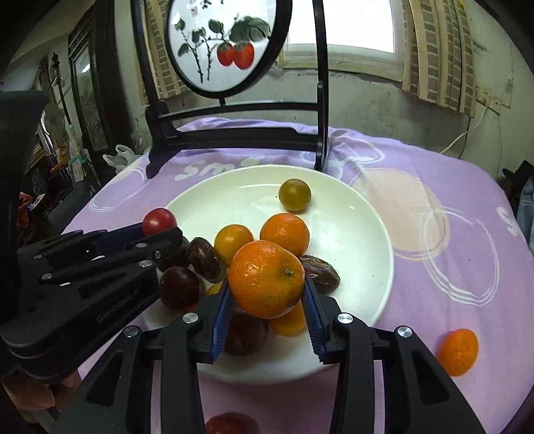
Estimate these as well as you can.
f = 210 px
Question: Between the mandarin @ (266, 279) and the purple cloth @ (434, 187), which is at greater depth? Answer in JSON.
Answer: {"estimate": "purple cloth"}

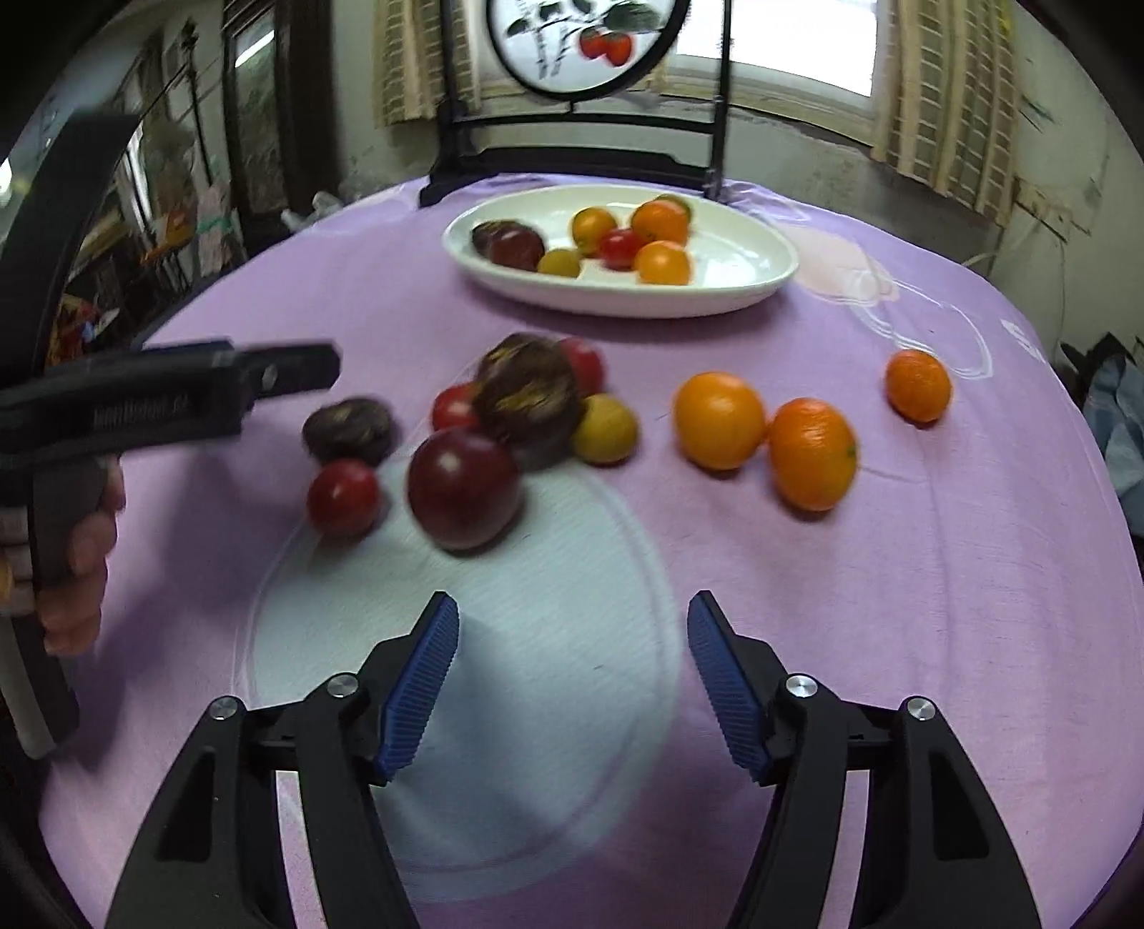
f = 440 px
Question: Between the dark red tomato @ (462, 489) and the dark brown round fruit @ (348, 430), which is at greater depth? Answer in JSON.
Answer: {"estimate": "dark brown round fruit"}

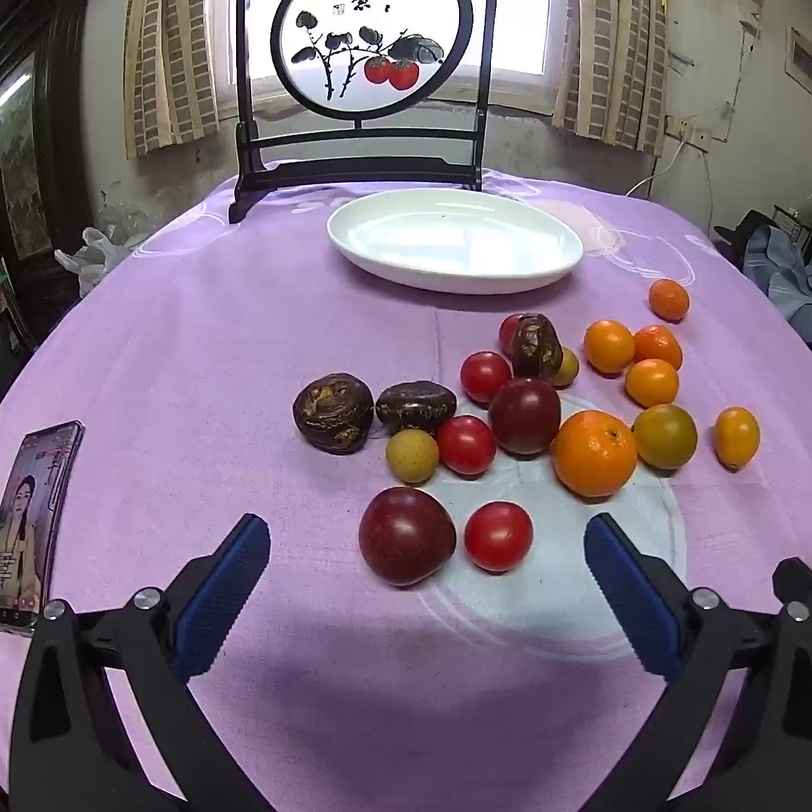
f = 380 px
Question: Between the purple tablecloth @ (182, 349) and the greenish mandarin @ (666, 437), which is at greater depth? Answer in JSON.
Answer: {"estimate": "purple tablecloth"}

